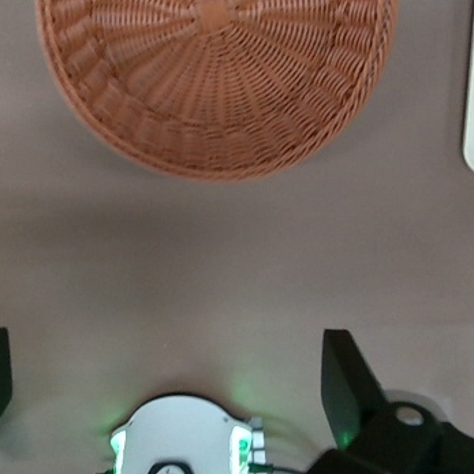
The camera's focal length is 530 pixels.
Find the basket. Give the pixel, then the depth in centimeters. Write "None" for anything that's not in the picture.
(x=219, y=2), 46 centimeters
